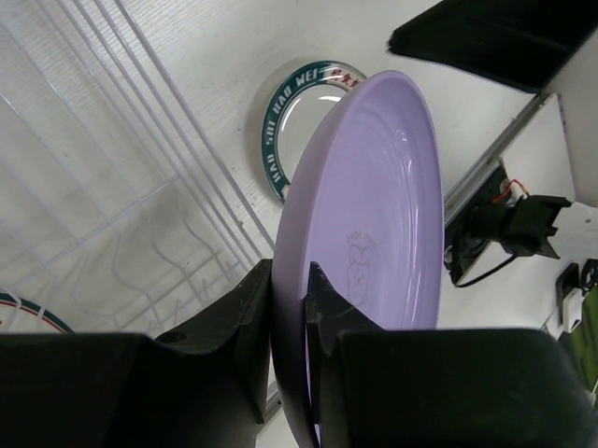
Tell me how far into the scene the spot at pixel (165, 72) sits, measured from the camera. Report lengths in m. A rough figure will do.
0.33 metres
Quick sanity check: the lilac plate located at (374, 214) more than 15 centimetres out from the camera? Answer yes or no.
Yes
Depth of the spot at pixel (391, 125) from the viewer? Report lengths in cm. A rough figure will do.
20 centimetres
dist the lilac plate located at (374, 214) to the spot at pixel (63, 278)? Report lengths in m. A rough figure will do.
0.28 metres
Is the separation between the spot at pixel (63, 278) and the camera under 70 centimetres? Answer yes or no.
Yes
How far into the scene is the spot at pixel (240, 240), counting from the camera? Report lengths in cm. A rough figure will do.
41 centimetres
